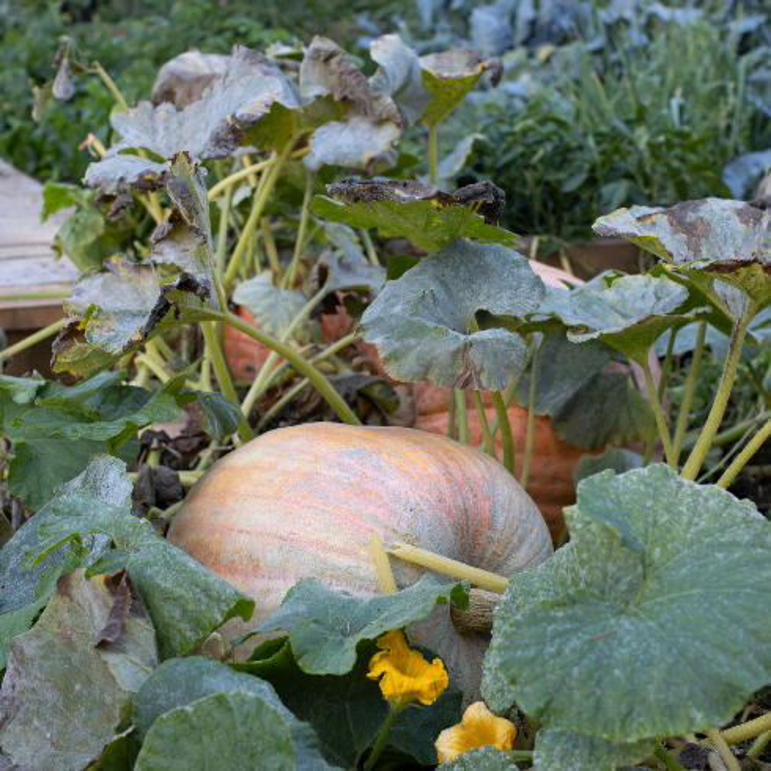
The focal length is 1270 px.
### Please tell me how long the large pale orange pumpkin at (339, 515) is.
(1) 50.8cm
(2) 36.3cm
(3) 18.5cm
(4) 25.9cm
1

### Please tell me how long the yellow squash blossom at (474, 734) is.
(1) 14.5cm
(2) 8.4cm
2

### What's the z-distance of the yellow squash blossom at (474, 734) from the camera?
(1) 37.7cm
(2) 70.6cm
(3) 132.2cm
3

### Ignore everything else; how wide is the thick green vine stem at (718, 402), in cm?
1.6cm

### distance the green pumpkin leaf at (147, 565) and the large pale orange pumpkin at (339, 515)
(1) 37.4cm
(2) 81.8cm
1

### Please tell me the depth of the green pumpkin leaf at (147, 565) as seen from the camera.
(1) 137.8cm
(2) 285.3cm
1

